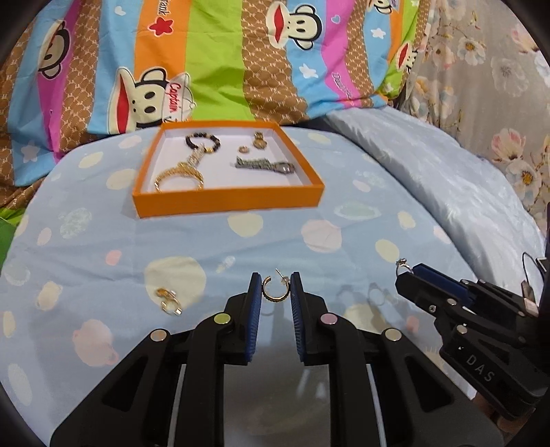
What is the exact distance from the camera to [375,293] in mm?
180

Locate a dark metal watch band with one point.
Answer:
[265,164]

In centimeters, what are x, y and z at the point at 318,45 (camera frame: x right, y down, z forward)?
(14.1, -57.3, 49.7)

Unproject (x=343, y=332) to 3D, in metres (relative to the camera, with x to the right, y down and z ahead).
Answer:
(0.025, 0.039, 0.066)

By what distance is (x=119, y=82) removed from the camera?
0.969 feet

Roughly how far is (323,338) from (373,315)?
124mm

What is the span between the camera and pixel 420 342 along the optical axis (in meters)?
0.144

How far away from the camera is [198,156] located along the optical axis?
0.277 m

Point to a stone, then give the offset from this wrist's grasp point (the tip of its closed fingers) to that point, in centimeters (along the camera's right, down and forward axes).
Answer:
(401, 265), offset (10.2, 0.0, 1.5)

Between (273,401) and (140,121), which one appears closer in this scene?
(273,401)

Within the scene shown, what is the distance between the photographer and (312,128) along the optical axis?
515mm

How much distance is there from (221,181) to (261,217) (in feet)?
0.260

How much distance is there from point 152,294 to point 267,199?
0.147 meters

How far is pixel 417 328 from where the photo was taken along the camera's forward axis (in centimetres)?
15.5

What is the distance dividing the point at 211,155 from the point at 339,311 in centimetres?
26.6

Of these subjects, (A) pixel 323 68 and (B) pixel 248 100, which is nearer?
(B) pixel 248 100

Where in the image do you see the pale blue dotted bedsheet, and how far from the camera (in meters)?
(309, 220), 0.234 meters

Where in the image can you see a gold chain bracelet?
(180, 171)

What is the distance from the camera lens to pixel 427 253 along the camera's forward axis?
9.13 inches

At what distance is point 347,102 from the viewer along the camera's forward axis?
54.3 cm

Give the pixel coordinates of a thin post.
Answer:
(279, 273)

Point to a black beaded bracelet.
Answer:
(202,142)

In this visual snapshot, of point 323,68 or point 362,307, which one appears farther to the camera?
point 323,68
